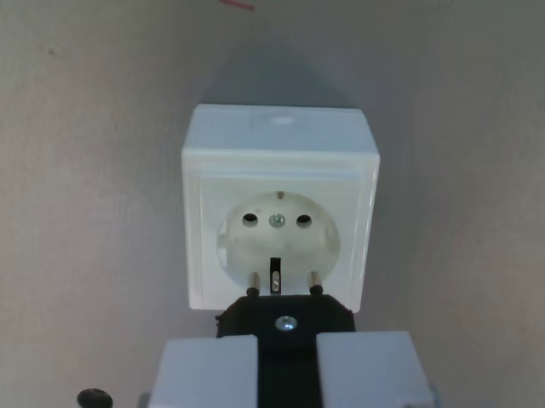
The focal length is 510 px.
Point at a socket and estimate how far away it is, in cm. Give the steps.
Location: (278, 178)
Opposite edges: (184, 206), (371, 208)
Size in the image = √((371 − 184)² + (208 − 206)²) = 187 px
True size ≈ 5.8 cm
Depth = focal length × true size / size in the image = 510 × 5.8 / 187 = 15.8 cm
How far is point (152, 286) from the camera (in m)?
0.233
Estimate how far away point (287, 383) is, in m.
0.103
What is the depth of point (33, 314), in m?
0.239
